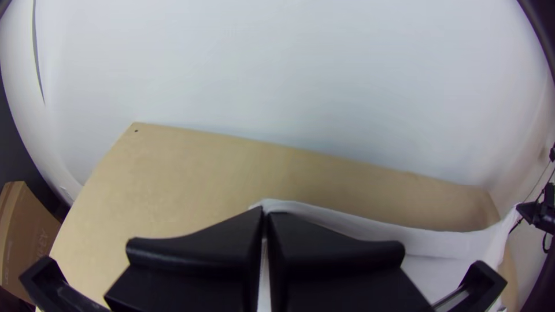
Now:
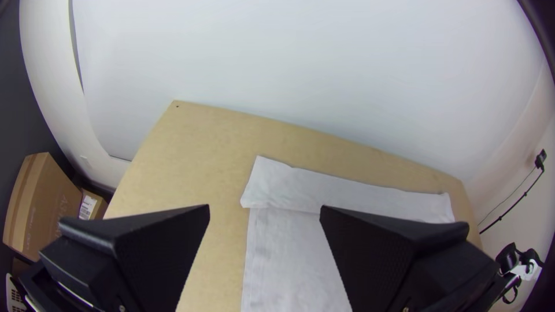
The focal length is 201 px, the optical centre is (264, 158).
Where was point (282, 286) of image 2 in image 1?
out of view
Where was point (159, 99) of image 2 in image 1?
[117, 120]
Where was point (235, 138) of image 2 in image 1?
[213, 179]
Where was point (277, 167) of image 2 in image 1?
hidden
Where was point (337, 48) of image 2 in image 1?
[365, 29]
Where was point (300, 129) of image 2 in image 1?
[315, 155]
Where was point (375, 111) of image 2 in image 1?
[413, 122]
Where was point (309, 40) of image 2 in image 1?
[324, 15]
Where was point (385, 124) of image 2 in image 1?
[422, 139]
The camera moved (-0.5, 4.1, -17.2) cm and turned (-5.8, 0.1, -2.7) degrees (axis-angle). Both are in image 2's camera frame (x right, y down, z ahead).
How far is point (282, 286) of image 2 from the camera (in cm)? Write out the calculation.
In image 1: out of view, so can't triangulate
Estimated depth ≈ 26.0 cm
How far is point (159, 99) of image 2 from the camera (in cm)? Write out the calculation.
In image 1: (117, 120)
Lens distortion: too large to triangulate
Estimated depth ≈ 49.0 cm
